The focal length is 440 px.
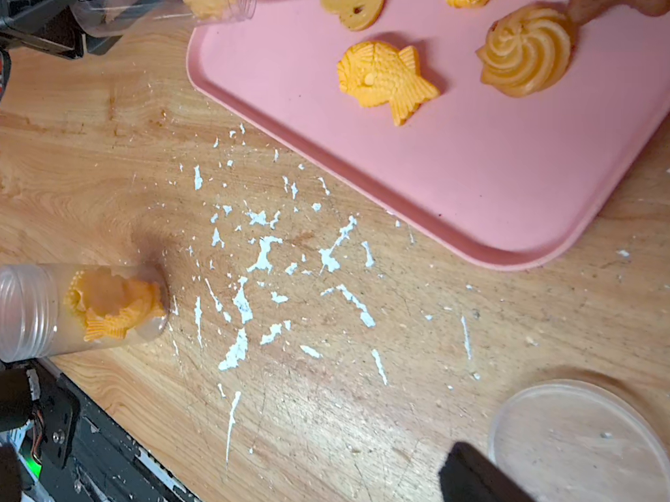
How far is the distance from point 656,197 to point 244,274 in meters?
0.231

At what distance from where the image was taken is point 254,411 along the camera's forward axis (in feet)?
1.044

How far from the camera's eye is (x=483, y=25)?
255mm

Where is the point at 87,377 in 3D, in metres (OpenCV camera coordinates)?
(-0.258, 0.124, 0.421)

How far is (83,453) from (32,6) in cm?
39.5

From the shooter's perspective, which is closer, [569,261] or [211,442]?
[569,261]

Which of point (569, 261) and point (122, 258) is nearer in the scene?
point (569, 261)

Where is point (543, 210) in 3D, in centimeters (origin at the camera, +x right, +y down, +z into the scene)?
(9.6, -2.0, 24.0)

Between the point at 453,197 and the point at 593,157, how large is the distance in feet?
0.201

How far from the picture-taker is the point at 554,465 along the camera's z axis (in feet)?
0.777

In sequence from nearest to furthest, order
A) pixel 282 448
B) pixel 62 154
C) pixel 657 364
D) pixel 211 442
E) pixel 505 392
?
pixel 657 364 → pixel 505 392 → pixel 282 448 → pixel 211 442 → pixel 62 154

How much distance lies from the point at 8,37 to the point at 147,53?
0.466ft

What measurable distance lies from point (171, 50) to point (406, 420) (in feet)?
1.135

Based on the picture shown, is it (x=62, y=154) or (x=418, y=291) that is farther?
(x=62, y=154)

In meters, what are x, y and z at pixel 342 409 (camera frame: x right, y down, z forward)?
(0.001, 0.091, 0.286)

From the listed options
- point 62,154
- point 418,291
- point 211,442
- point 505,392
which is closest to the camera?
point 505,392

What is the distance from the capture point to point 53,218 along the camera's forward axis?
47.4 centimetres

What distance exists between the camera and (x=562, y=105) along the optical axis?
23.8cm

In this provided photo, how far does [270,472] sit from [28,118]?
538 millimetres

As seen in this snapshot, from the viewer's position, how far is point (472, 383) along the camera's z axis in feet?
0.834

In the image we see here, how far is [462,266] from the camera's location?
25.9 centimetres

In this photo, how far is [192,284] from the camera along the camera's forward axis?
355 mm

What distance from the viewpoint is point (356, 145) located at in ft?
0.942
